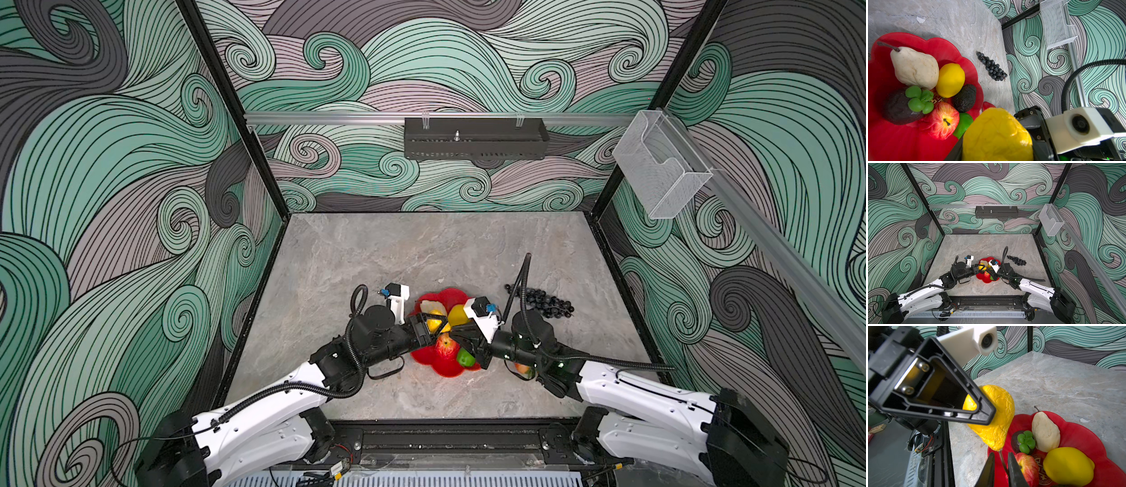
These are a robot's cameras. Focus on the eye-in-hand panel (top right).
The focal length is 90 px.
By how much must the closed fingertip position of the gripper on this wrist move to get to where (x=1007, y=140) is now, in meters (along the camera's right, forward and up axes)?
(0.009, -0.032, 0.013)

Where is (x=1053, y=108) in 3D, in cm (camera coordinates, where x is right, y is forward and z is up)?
(40.3, 62.1, -16.5)

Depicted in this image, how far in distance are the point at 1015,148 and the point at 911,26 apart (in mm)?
305

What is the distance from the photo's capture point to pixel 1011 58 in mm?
767

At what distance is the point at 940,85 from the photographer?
203 millimetres

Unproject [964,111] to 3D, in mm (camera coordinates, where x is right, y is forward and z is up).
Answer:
(-83, 243, -74)

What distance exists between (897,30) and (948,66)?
116 mm

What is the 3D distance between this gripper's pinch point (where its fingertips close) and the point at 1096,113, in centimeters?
11.7

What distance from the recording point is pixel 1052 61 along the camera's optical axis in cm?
62.4

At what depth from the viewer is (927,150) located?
0.552 ft

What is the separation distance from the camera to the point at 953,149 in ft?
0.225

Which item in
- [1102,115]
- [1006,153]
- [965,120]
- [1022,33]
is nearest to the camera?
[1006,153]

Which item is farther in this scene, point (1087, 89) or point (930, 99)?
point (1087, 89)

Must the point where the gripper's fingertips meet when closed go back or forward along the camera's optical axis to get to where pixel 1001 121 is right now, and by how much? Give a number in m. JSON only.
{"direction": "back", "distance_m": 0.024}

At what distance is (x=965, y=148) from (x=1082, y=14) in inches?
33.63

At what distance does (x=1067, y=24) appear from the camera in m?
0.533

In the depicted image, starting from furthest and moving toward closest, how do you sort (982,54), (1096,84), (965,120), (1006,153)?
(1096,84)
(982,54)
(965,120)
(1006,153)

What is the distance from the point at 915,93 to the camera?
146 mm

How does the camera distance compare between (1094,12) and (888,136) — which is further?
(1094,12)

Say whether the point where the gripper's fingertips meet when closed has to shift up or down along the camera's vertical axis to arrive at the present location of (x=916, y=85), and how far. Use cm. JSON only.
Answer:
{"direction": "up", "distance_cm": 4.6}

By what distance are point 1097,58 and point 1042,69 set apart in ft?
0.927

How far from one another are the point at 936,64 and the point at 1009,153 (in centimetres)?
18.6

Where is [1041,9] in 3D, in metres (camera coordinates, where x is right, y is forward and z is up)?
(0.296, 0.577, 0.441)

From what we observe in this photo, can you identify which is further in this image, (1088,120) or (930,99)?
(930,99)

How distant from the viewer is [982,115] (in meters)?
0.076

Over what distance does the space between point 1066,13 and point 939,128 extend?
79.6 cm

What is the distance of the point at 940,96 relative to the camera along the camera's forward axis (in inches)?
8.63
